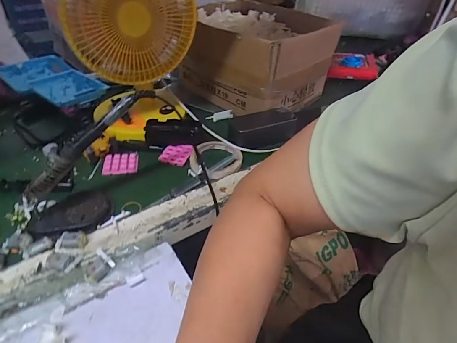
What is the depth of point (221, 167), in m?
0.55
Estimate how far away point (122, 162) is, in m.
0.54
